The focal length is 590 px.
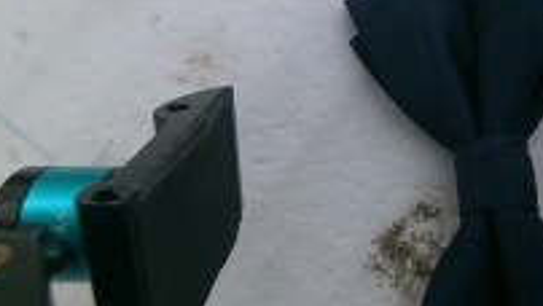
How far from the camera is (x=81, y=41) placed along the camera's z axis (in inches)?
6.72

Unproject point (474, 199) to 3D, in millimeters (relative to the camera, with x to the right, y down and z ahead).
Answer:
(42, 10, 118)

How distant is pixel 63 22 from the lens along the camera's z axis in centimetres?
17.3

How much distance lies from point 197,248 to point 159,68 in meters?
0.09

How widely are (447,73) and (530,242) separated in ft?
0.14

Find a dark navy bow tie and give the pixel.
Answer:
(498, 216)

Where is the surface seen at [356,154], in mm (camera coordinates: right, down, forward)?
(21, 0, 145)

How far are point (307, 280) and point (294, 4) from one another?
0.07 meters

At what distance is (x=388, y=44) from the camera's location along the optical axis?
0.14 meters

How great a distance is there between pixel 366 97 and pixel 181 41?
53mm

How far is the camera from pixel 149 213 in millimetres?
74

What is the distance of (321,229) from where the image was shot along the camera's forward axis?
5.66 inches

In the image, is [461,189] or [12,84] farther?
[12,84]

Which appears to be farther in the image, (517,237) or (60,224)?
(517,237)

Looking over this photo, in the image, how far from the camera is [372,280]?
0.454 feet

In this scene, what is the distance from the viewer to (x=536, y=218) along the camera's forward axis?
4.49 inches

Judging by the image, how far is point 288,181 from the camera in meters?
0.15

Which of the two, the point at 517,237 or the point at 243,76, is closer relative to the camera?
the point at 517,237
